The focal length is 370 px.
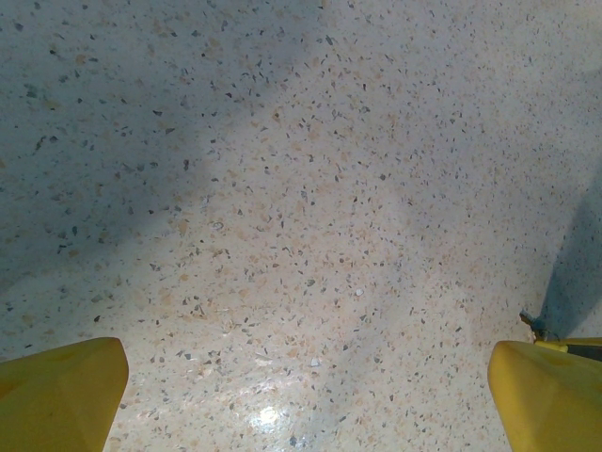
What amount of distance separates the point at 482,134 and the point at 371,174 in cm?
10.4

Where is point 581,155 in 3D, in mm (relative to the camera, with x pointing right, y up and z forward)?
(246, 61, 317)

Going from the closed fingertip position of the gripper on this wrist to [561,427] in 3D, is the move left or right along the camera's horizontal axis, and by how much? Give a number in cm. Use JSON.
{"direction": "right", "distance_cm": 4.8}

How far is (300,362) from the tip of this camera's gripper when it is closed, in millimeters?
83

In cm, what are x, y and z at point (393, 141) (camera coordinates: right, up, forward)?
(5.1, 4.6, 20.2)

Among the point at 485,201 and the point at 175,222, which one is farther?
the point at 485,201

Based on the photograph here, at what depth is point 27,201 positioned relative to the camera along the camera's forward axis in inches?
4.69

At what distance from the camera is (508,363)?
0.085m

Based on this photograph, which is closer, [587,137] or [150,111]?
[150,111]

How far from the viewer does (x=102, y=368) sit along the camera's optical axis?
84 mm

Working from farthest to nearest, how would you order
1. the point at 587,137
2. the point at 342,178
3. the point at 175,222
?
the point at 587,137
the point at 342,178
the point at 175,222

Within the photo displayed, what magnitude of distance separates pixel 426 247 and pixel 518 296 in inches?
4.15

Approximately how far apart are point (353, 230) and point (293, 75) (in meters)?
0.080

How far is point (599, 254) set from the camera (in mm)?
333

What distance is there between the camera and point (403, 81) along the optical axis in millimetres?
207

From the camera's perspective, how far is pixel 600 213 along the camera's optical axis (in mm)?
335

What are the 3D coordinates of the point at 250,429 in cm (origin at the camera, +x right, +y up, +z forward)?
(-2.2, -8.8, 15.8)

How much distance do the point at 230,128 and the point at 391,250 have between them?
107 millimetres

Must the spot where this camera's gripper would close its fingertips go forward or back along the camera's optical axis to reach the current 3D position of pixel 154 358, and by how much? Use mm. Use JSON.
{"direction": "forward", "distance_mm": 45}

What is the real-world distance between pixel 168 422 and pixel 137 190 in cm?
9.0

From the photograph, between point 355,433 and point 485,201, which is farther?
point 485,201

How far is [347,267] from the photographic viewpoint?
18.5 cm

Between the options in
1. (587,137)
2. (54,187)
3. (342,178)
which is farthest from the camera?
(587,137)

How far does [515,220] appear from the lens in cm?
26.3

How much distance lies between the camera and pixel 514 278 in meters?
0.261

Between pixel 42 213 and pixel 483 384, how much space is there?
26.5 cm

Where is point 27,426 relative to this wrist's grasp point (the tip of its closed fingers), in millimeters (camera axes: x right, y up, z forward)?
(-49, 0, -30)
